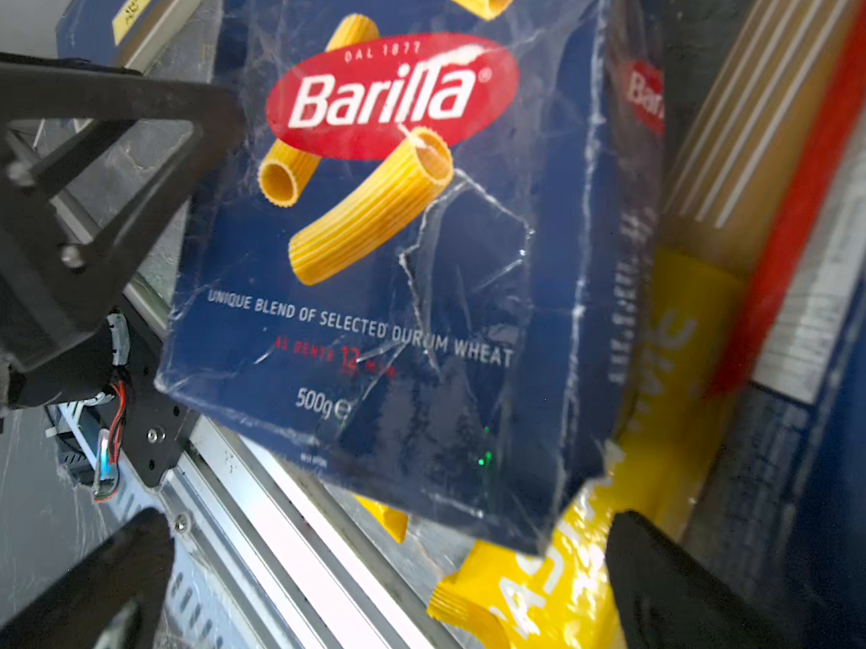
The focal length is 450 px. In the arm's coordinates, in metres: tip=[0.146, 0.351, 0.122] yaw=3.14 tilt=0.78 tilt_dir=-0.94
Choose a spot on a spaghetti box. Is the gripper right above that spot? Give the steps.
Spaghetti box: pixel (412, 268)
Spot straight below the gripper: (421, 504)
Error right in the picture ≈ -0.004 m
Error up in the picture ≈ 0.055 m
Picture right, in the arm's axes = (cos(yaw), sin(yaw)) = (cos(3.14), sin(3.14)) = (-1.000, 0.002)
Picture up, in the arm's axes = (-sin(yaw), cos(yaw)) = (-0.002, -1.000)
Move = error right × picture right + error up × picture up = -0.004 × (-1.000, 0.002) + 0.055 × (-0.002, -1.000) = (0.004, -0.055) m
Goal = tip + move = (0.146, 0.351) + (0.004, -0.055) = (0.150, 0.296) m
Length of the move = √(0.004² + (-0.055)²) = 0.055 m
Lined up (within 0.02 m)? 0.055 ≥ 0.02, so no
